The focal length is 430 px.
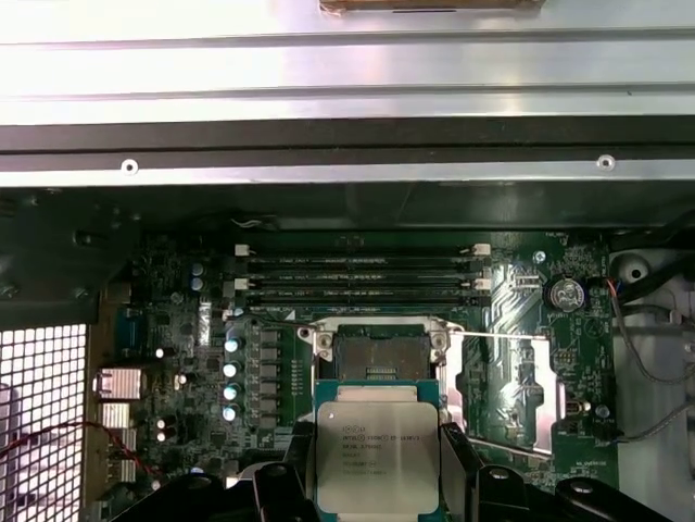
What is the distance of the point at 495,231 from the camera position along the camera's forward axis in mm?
273

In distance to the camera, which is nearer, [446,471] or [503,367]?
[446,471]

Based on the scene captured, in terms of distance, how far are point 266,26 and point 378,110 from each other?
0.102 meters

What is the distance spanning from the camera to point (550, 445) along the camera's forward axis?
8.34 inches

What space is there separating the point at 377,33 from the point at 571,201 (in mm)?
190

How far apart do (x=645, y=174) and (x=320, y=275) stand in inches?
7.20

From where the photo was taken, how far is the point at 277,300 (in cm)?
27.0

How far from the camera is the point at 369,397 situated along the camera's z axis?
15.1 cm

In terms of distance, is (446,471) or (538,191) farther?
(538,191)

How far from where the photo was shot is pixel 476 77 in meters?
0.300

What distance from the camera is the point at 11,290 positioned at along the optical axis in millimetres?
161

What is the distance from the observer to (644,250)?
28.5 cm

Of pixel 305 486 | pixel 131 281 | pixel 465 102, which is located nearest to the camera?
pixel 305 486

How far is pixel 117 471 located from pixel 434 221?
240 millimetres

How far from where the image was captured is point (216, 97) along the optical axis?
0.304 meters

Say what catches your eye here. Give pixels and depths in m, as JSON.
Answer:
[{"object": "cpu", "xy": [377, 450], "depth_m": 0.146}]

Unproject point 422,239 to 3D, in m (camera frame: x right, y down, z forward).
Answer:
(0.047, -0.017, 0.269)

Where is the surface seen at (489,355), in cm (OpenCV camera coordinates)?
(8.7, 5.5, 26.5)
